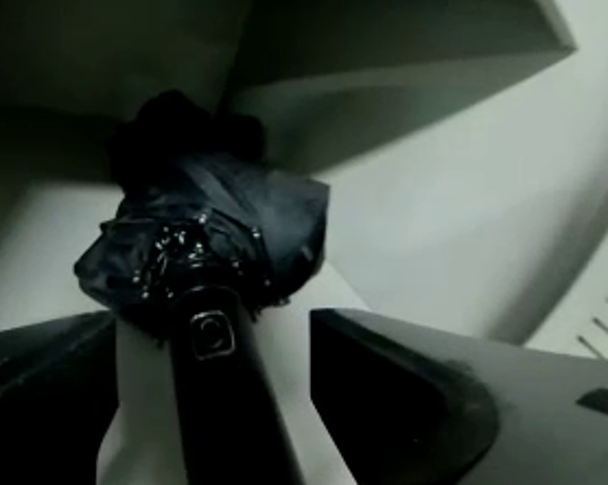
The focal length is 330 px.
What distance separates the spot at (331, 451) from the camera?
The camera is 16.4 centimeters from the spot at (331, 451).
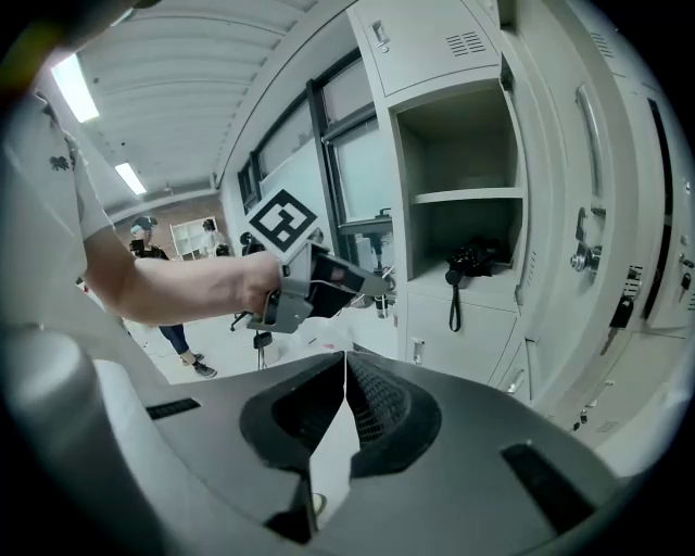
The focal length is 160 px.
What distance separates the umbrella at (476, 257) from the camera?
The camera is 35.3 centimeters from the umbrella at (476, 257).
